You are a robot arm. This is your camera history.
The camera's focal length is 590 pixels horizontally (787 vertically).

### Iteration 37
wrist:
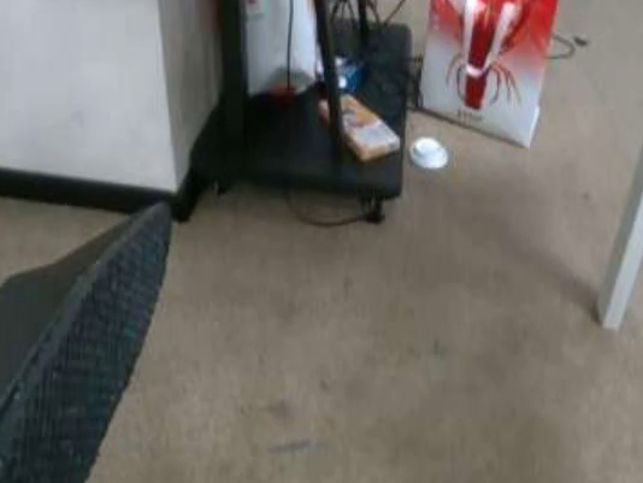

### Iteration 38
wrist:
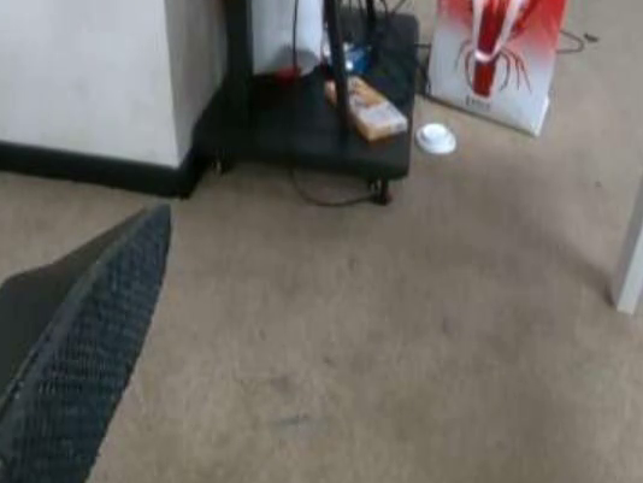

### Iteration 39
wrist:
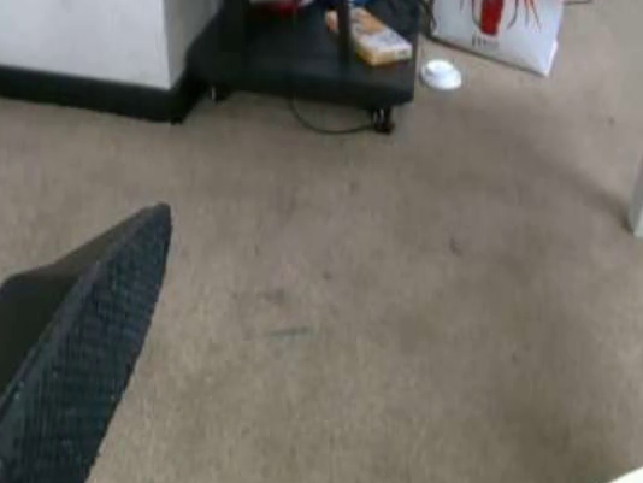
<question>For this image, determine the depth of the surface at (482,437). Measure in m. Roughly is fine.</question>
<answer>About 0.6 m</answer>
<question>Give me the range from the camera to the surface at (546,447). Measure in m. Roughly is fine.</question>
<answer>About 0.6 m</answer>
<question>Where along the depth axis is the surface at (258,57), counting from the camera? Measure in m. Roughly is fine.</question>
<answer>About 1.1 m</answer>
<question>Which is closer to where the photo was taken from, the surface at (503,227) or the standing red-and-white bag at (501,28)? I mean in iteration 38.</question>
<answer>The surface at (503,227)</answer>
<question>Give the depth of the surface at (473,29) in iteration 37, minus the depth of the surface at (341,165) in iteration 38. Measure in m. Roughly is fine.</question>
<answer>0.2 m</answer>
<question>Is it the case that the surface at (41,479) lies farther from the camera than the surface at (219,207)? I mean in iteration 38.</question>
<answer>No</answer>
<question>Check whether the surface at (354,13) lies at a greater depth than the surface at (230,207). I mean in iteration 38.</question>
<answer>Yes</answer>
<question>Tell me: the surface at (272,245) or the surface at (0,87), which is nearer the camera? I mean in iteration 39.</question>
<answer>The surface at (272,245)</answer>
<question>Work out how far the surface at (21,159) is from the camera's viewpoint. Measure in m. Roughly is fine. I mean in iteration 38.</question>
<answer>About 1.1 m</answer>
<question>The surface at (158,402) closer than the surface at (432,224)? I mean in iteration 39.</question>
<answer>Yes</answer>
